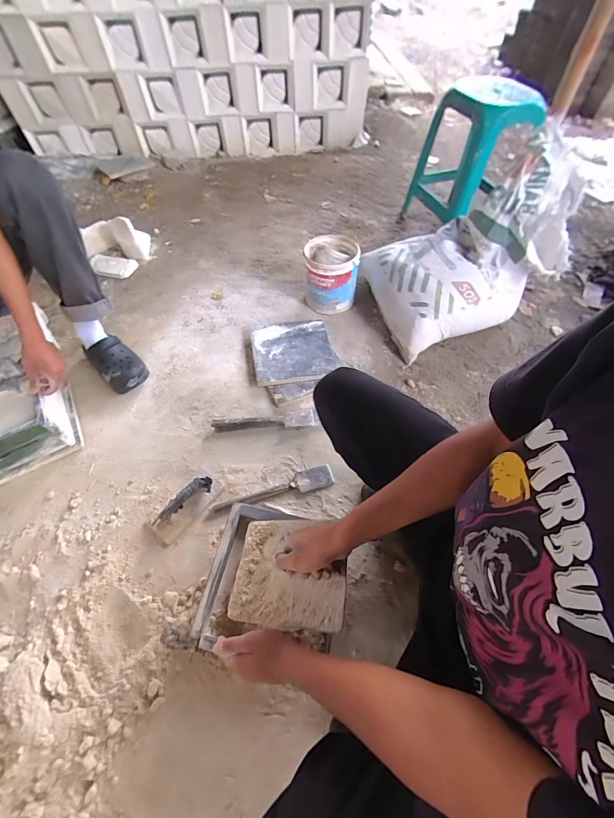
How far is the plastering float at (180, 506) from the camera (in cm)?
80.0
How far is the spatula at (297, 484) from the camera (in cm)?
84.6
